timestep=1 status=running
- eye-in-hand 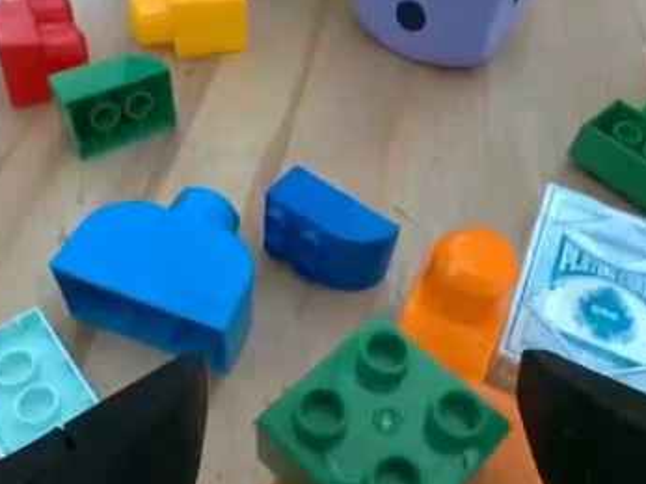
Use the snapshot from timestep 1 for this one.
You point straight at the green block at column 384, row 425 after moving 0.3 cm right and 0.4 cm down.
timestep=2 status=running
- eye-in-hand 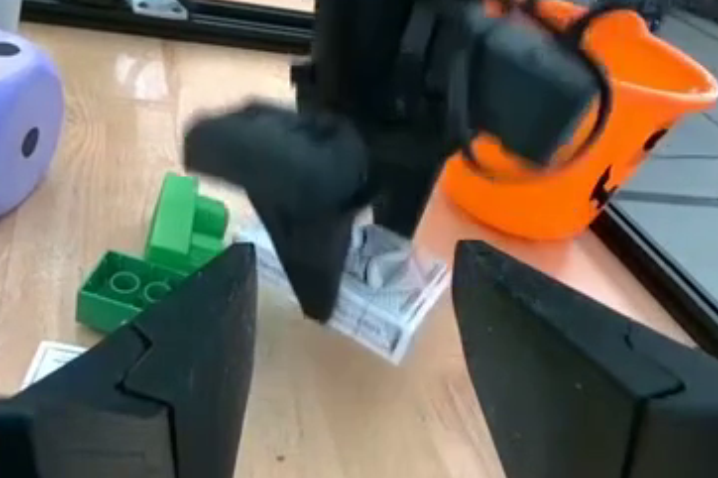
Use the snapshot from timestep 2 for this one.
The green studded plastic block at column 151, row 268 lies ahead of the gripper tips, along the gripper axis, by 16.5 cm.
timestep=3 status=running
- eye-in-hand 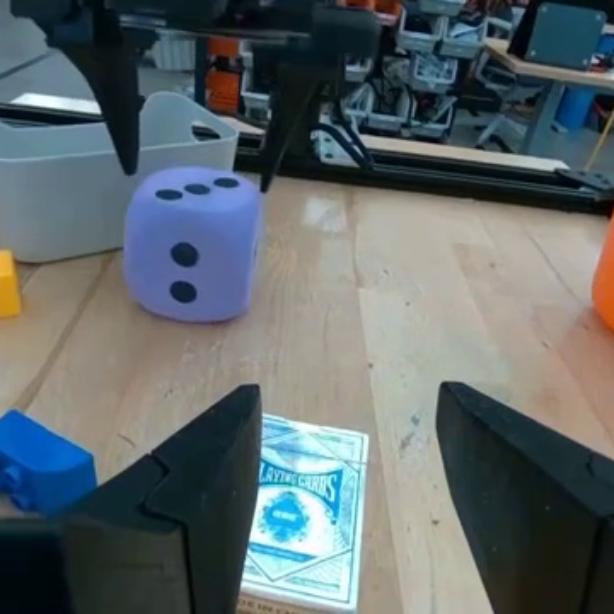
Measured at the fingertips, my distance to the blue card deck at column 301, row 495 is 14.7 cm.
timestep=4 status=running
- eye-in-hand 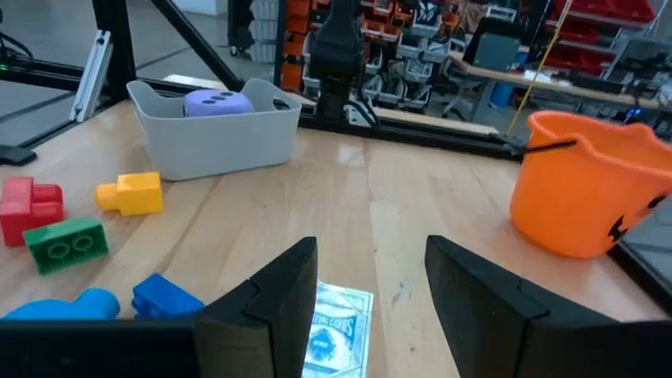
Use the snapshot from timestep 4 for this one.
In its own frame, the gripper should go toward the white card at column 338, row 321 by 1.0 cm left and 12.3 cm down.
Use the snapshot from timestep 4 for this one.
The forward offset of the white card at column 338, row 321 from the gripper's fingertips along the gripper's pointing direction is 10.5 cm.
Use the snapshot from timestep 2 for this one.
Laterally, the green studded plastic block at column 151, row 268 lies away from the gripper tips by 7.5 cm left.
